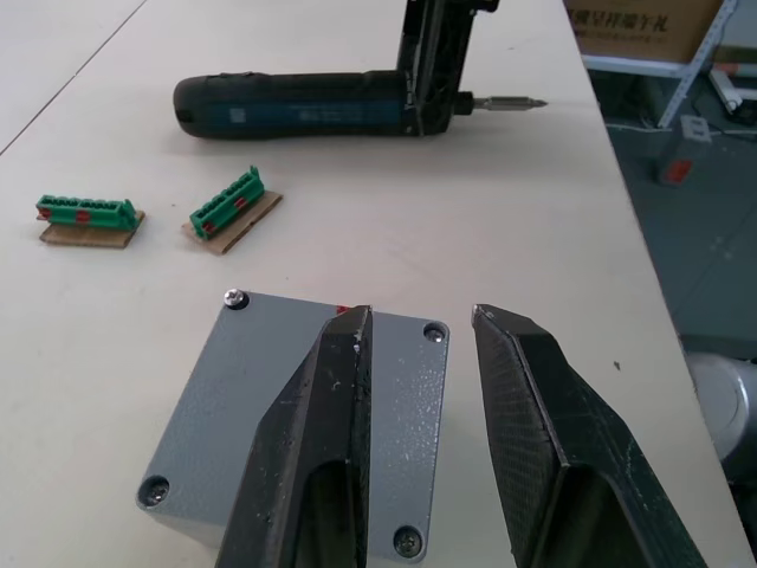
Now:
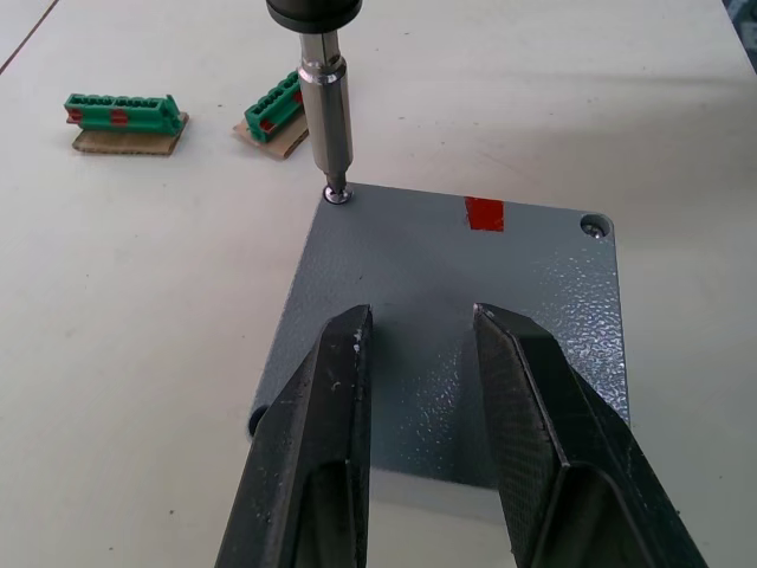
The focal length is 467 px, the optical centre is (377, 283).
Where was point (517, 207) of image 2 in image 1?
[381, 313]
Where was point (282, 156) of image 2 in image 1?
[220, 252]
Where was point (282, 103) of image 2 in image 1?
[223, 208]
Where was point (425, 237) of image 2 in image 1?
[304, 336]
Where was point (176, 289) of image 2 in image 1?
[115, 368]
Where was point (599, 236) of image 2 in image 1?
[439, 339]
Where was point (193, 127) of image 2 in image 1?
[147, 223]
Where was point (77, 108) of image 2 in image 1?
[47, 207]
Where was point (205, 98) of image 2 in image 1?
[161, 199]
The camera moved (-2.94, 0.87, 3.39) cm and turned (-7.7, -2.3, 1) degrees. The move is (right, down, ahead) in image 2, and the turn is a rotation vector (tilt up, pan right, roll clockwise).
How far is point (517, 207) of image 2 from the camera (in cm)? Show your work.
Match in image 1: (381, 313)
Lens distortion: small
Without the rotation = (381, 313) rotated by (7.7, 2.3, -1) degrees = (400, 250)
Parallax in x = 400 - 517 = -117 px
Pixels from centre = 400 - 377 = 23 px
Depth = (focal length * move right - pixels from centre * move ahead) / parallax = (467 * (-2.94) - 23 * 3.39) / (-117) = (-1372.98 - 77.97) / (-117) = -1450.95 / (-117) = 12.4 cm
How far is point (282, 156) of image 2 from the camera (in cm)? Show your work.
Match in image 1: (220, 252)
Lens distortion: small
Without the rotation = (220, 252) rotated by (7.7, 2.3, -1) degrees = (237, 191)
Parallax in x = 237 - 282 = -45 px
Pixels from centre = 237 - 377 = -140 px
Depth = (focal length * move right - pixels from centre * move ahead) / parallax = (467 * (-2.94) - (-140) * 3.39) / (-45) = (-1372.98 - (-474.6)) / (-45) = -898.38 / (-45) = 20.0 cm
